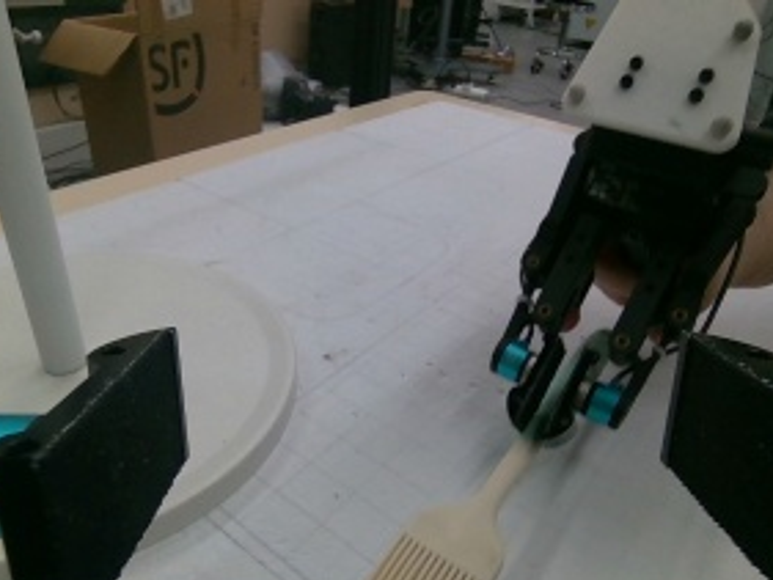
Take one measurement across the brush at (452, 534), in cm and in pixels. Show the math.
Actual size: about 2.9 cm
Endpoints: (423, 514), (498, 565)
Size in the image = sqrt((498 - 423)^2 + (565 - 514)^2) = 91 px
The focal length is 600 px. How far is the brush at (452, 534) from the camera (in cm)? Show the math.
Distance = focal length * actual size / size in the image = 600 * 2.9 / 91 = 19.1 cm
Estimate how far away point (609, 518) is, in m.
0.236
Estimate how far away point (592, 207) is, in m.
0.248
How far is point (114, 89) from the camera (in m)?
1.710
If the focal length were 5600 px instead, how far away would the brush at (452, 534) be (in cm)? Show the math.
Distance = focal length * actual size / size in the image = 5600 * 2.9 / 91 = 178.5 cm
